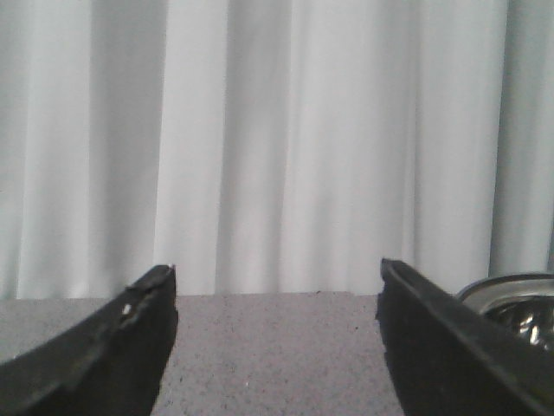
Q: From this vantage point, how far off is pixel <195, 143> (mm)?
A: Roughly 583 millimeters.
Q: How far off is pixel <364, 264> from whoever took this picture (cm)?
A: 63.2 centimeters, roughly.
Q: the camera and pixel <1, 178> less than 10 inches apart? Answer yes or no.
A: No
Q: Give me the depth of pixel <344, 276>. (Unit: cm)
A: Looks like 64.5 centimeters.
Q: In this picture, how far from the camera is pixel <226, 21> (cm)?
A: I'd say 55.5 centimeters.
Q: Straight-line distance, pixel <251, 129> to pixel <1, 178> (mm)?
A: That's roughly 360 millimeters.
